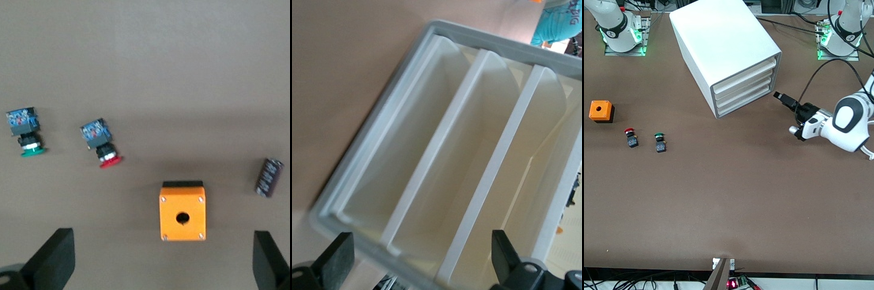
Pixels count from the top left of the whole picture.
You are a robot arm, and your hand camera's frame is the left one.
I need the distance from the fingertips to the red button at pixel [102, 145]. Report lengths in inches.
About 14 in
